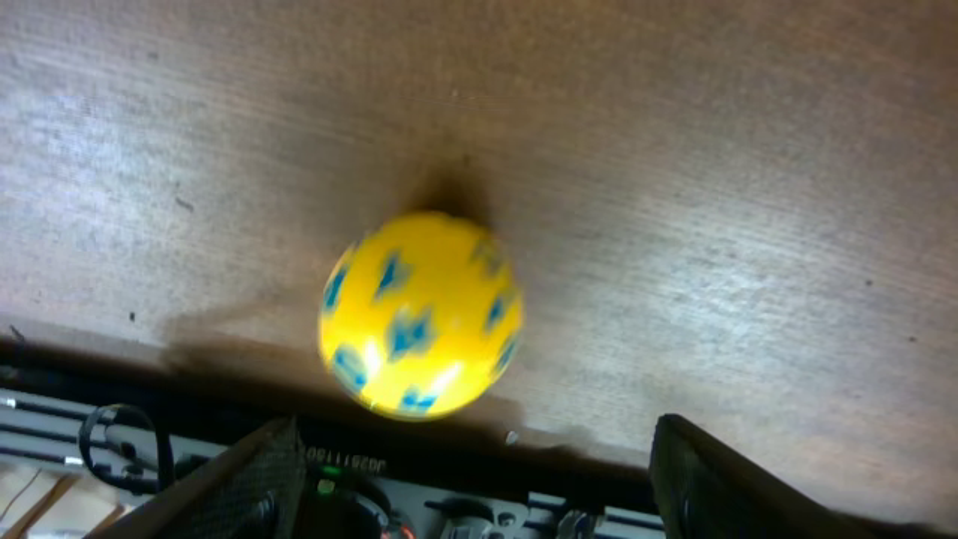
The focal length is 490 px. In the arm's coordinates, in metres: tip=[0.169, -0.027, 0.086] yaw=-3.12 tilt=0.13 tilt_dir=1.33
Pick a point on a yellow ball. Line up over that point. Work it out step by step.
Yellow ball: pixel (421, 315)
Going straight down, the gripper lands at: (484, 285)
Error right in the image ≈ -0.017 m
Error up in the image ≈ -0.003 m
Image right, in the arm's axes = (cos(yaw), sin(yaw)) = (cos(-3.12), sin(-3.12)) = (-1.000, -0.022)
Image up, in the arm's axes = (-sin(yaw), cos(yaw)) = (0.022, -1.000)
Move = error right × image right + error up × image up = -0.017 × (-1.000, -0.022) + (-0.003) × (0.022, -1.000) = (0.017, 0.003) m
Goal = tip + move = (0.169, -0.027) + (0.017, 0.003) = (0.186, -0.024) m
Distance to move = √(0.017² + 0.003²) = 0.017 m
Lined up before moving (within 0.02 m)? 0.017 < 0.02, so yes
